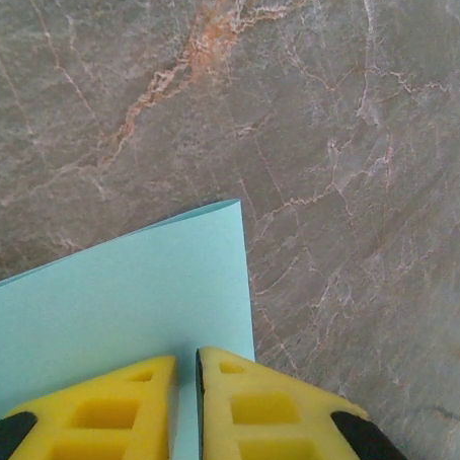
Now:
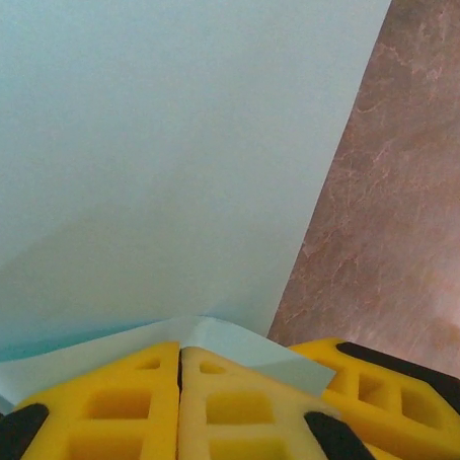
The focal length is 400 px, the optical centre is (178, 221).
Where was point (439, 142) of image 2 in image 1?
[428, 203]
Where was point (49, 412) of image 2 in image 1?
on the gripper
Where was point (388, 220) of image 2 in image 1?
[376, 325]
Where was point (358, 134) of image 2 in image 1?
[274, 309]
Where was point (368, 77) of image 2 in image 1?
[260, 256]
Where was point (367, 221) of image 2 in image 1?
[338, 354]
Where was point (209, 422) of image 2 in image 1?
on the gripper
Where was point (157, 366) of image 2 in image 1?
on the gripper
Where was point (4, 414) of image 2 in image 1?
on the gripper
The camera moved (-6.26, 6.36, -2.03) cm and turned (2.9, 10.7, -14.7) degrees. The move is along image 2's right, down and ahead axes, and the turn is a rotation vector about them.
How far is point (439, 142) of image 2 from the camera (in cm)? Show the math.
Same point in image 1: (428, 203)
Lens distortion: small
Without the rotation = (428, 203) rotated by (-2.9, -10.7, 14.7) degrees = (330, 273)
Parallax in y = 273 - 142 = 131 px
Pixels from centre = 273 - 221 = 52 px
Depth = (focal length * move down - pixels from centre * move ahead) / parallax = (400 * 6.36 - 52 * (-2.03)) / 131 = (2544 - (-105.56)) / 131 = 2649.56 / 131 = 20.2 cm
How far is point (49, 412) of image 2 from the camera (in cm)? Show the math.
Same point in image 1: it moves with the camera, so can't triangulate
Depth by eye ≈ 6.4 cm
